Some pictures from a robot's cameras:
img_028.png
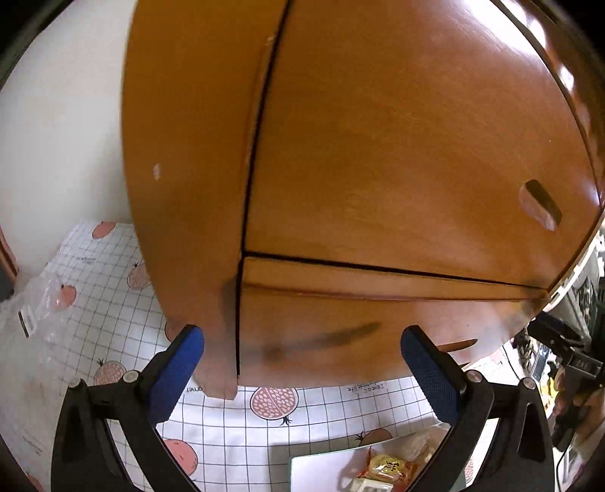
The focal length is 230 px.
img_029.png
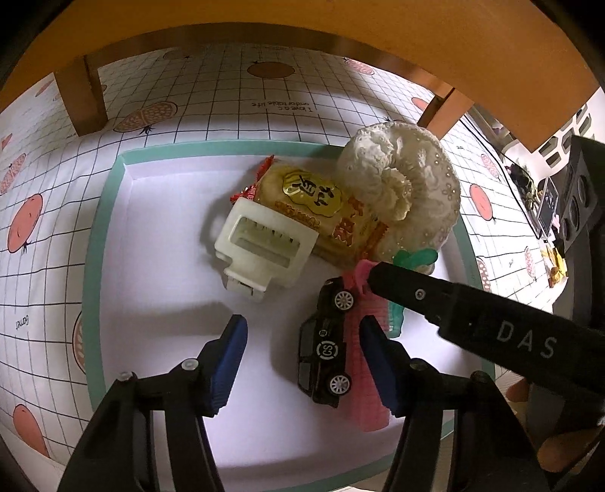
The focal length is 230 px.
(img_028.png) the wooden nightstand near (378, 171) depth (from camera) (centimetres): 7.9
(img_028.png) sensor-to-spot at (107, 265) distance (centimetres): 36.1
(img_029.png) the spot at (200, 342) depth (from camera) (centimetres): 12.2
